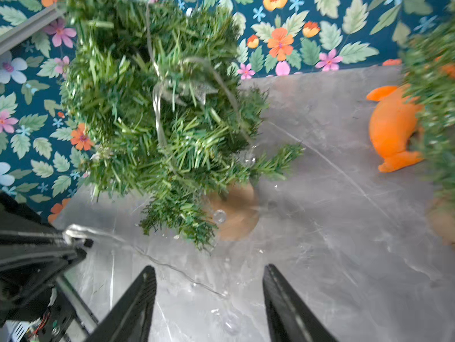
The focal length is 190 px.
(1) Tell me the sideways distance I'd have to cover to line up with the orange toy seen at column 392, row 125. I need it in centimeters. Return JSON. Use signs: + is right.
Solution: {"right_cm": 29.8}
(2) tell me up or down in the wrist image to point at the tree seen at column 149, row 88
Return JSON.
Solution: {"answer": "up"}
(3) How much does the wrist need to advance for the fingertips to be even with the orange toy seen at column 392, row 125 in centimeters? Return JSON.
Solution: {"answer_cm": 24.0}
